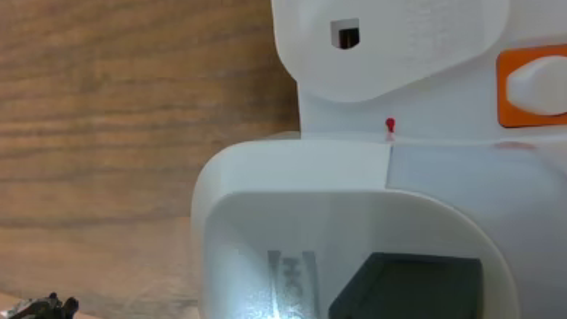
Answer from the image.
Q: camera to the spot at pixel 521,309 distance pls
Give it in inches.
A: Depth: 2.7 inches.
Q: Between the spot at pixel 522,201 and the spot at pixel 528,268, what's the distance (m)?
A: I get 0.010 meters.
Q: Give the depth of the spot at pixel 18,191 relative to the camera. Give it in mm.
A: About 182 millimeters.
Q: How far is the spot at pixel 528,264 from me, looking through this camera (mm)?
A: Looks like 67 millimeters.
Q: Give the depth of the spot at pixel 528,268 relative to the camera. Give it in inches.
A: About 2.6 inches.
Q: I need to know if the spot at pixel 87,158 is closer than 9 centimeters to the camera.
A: no
